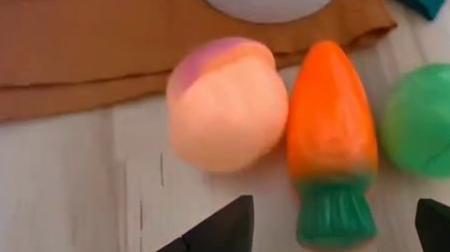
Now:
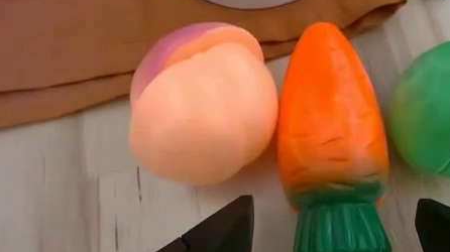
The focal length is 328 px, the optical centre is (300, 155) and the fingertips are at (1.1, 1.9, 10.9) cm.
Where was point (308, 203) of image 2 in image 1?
[310, 189]
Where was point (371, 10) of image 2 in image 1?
[367, 31]
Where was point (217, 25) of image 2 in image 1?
[240, 41]
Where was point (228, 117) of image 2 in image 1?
[250, 118]
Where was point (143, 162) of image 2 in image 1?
[180, 153]
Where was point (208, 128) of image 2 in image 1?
[234, 126]
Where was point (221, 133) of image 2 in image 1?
[244, 131]
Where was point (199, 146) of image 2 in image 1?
[225, 140]
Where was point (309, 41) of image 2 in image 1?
[316, 57]
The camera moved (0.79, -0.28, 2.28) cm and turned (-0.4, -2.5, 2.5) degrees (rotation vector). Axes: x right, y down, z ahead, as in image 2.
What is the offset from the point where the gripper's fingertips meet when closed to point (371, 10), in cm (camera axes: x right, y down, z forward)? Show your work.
In image 1: (367, 31)
Lens distortion: small
Corrected for the turn = (367, 31) rotated by (0.4, 2.5, -2.5) degrees = (377, 24)
Disparity in y = 24 − 10 = 14 px
Pixels from centre = 24 − 155 = -131 px
Depth = (focal length × move down − pixels from centre × move ahead) ÷ disparity = (328 × (-0.28) − (-131) × 2.28) ÷ 14 = (-91.84 − (-298.68)) ÷ 14 = 206.84 ÷ 14 = 14.8 cm
Right of the camera = (x − centre x) × depth ÷ focal length = (371 − 300) × 14.8 ÷ 328 = 3.2 cm
Down from the camera = (y − centre y) × depth ÷ focal length = (10 − 155) × 14.8 ÷ 328 = -6.5 cm
From the fingertips = (right, down, depth) − fingertips = (3.2, -6.5, 14.8) − (1.1, 1.9, 10.9) = (2.1, -8.4, 3.9) cm
Between the fingers? no
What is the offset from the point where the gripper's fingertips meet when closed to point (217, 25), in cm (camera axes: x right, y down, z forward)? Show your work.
In image 1: (240, 41)
Lens distortion: small
Corrected for the turn = (240, 41) rotated by (0.4, 2.5, -2.5) degrees = (250, 42)
Disparity in x = 250 − 217 = 33 px
Pixels from centre = 250 − 300 = -50 px
Depth = (focal length × move right − pixels from centre × move ahead) ÷ disparity = (328 × 0.79 − (-50) × 2.28) ÷ 33 = (259.12 − (-114)) ÷ 33 = 373.12 ÷ 33 = 11.3 cm
Right of the camera = (x − centre x) × depth ÷ focal length = (217 − 300) × 11.3 ÷ 328 = -2.9 cm
Down from the camera = (y − centre y) × depth ÷ focal length = (25 − 155) × 11.3 ÷ 328 = -4.5 cm
From the fingertips = (right, down, depth) − fingertips = (-2.9, -4.5, 11.3) − (1.1, 1.9, 10.9) = (-4.0, -6.4, 0.4) cm
Between the fingers? no
